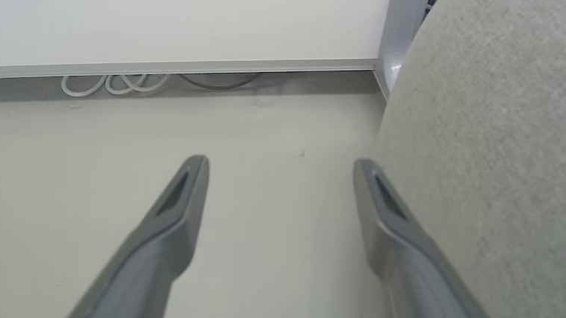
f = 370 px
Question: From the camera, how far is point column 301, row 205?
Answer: 45.8 cm

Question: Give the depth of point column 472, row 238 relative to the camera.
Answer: 15.5 cm

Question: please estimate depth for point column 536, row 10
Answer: 14.5 cm

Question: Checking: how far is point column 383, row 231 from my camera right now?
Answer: 8.0 cm

